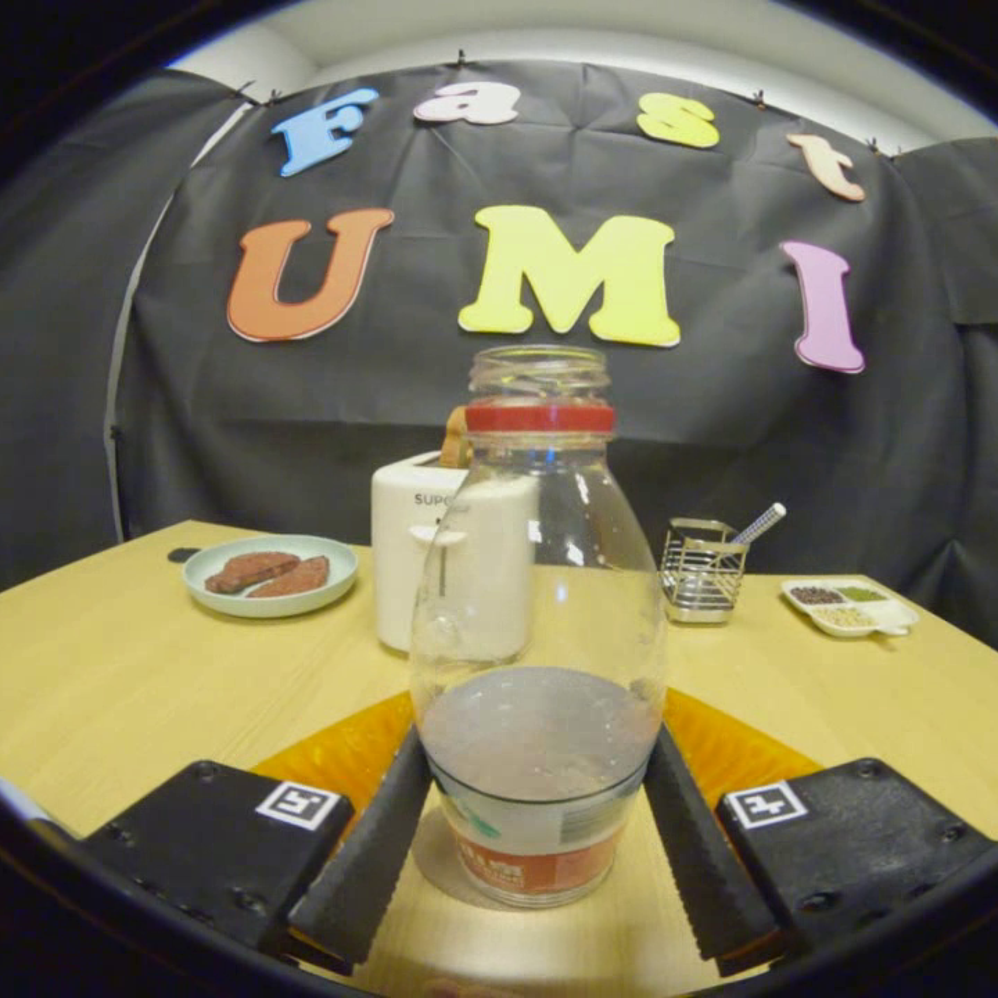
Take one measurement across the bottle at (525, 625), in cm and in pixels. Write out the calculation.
Physical size ≈ 5.8 cm
Endpoints: (412, 625), (664, 625)
Size in the image = 664 − 412 = 252 px
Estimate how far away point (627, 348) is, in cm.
62.8
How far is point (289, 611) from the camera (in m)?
0.363
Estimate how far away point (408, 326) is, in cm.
62.6
